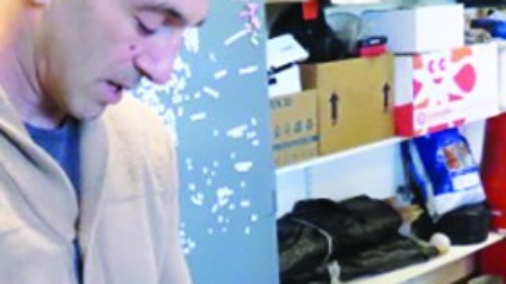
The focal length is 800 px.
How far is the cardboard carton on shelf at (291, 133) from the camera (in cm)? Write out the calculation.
Edge pixels: (293, 93), (296, 163)
True size ≈ 21.9 cm
Apparent size = √((296 − 293)² + (163 − 93)²) = 70 px
Depth = focal length × true size / apparent size = 800 × 21.9 / 70 = 250.3 cm
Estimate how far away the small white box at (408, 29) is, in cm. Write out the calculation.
Edge pixels: (363, 33), (466, 24)
True size ≈ 37.3 cm
Apparent size = √((466 − 363)² + (33 − 24)²) = 103 px
Depth = focal length × true size / apparent size = 800 × 37.3 / 103 = 289.7 cm
